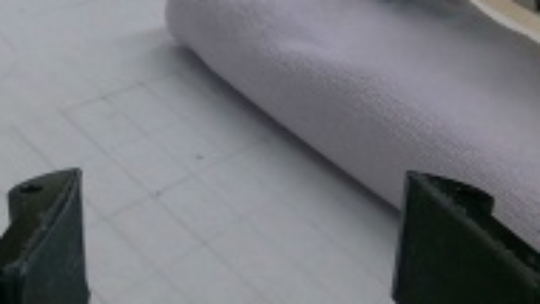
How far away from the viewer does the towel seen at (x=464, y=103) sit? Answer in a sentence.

The depth is 0.235 m.

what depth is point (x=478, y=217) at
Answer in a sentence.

I'd say 0.091 m.

